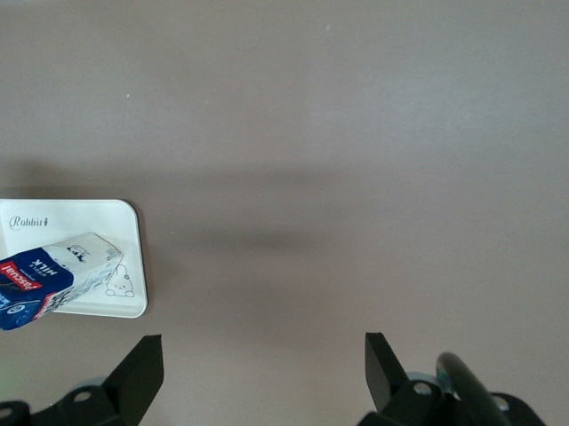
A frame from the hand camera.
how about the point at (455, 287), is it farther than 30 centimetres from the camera Yes
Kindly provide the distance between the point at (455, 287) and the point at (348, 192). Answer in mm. 213 millimetres
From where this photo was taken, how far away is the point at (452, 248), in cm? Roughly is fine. 50 centimetres
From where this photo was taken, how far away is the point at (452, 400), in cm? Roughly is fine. 10 centimetres
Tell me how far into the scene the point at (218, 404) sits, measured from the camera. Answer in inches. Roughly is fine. 25 inches
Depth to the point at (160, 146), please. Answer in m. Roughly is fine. 0.55 metres
